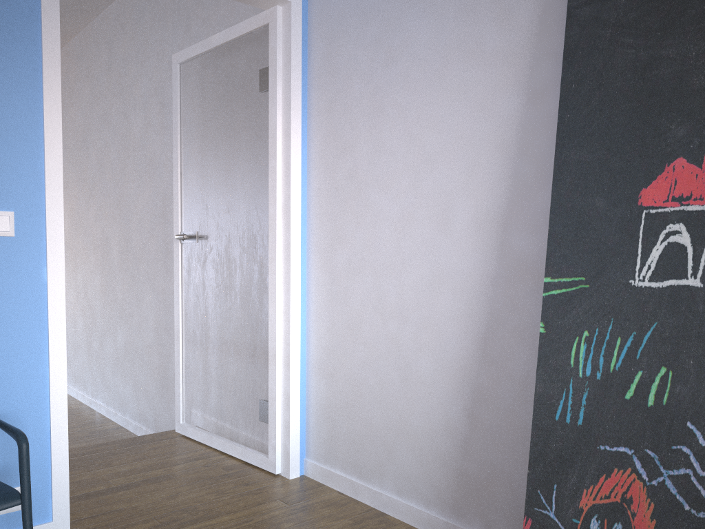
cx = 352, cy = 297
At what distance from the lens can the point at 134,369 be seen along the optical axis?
4354 mm

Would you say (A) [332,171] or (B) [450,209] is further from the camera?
(A) [332,171]

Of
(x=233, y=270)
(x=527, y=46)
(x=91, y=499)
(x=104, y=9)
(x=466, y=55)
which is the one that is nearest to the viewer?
(x=527, y=46)

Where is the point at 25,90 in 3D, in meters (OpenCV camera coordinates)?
(-1.05, -0.67, 1.97)

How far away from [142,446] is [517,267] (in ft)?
7.31

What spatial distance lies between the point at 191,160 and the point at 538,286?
208 centimetres

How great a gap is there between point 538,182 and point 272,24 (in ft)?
4.87

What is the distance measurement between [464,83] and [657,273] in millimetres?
943

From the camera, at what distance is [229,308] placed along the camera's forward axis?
300 cm

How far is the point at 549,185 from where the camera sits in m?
1.79

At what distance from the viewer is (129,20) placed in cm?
420

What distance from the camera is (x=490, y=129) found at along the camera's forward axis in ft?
6.38

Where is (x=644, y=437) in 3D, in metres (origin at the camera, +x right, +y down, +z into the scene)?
(0.69, 0.33, 1.43)

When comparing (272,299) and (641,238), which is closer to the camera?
(641,238)

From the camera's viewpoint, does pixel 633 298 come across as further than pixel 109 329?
No

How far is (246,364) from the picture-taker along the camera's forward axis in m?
2.91

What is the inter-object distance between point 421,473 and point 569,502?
0.74 m

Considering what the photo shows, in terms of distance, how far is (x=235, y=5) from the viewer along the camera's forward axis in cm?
312

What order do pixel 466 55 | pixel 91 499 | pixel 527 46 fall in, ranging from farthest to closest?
1. pixel 91 499
2. pixel 466 55
3. pixel 527 46

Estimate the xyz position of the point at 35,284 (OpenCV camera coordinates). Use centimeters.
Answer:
(-105, -5, 202)

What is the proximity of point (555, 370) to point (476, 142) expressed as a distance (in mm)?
804

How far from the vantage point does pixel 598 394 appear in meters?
1.52

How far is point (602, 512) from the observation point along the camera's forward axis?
1.50 meters
